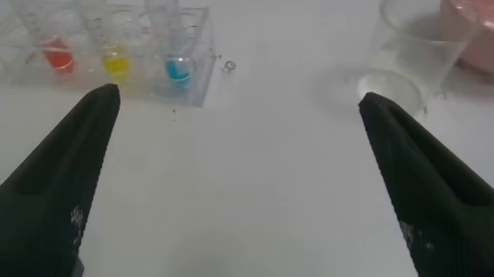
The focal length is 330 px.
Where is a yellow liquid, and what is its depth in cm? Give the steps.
Pixel: (115, 62)
Edge pixels: (104, 67), (128, 59)
Apparent size = √((128 - 104)² + (67 - 59)²) = 25 px
Physical size ≈ 2.7 cm
Depth = focal length × physical size / apparent size = 330 × 2.7 / 25 = 35.6 cm
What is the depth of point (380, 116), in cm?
10.7
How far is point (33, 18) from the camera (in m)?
0.32
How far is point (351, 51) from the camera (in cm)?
39.6
